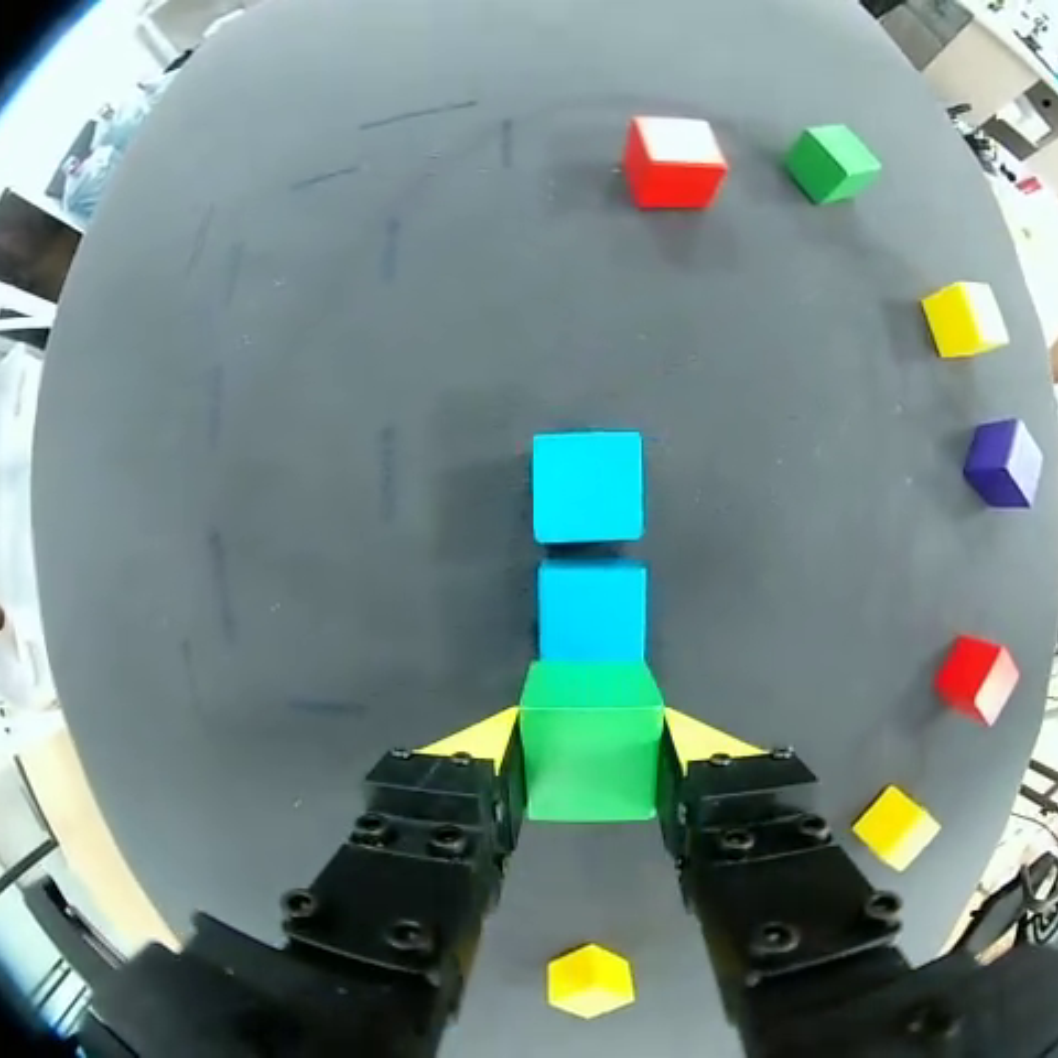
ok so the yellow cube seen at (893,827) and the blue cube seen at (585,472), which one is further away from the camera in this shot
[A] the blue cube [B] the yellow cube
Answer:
B
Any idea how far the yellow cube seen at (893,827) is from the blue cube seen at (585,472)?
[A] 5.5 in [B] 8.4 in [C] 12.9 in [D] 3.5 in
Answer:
B
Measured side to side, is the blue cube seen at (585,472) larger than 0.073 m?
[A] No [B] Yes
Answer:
A
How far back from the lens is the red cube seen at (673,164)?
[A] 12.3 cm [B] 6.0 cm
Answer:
A
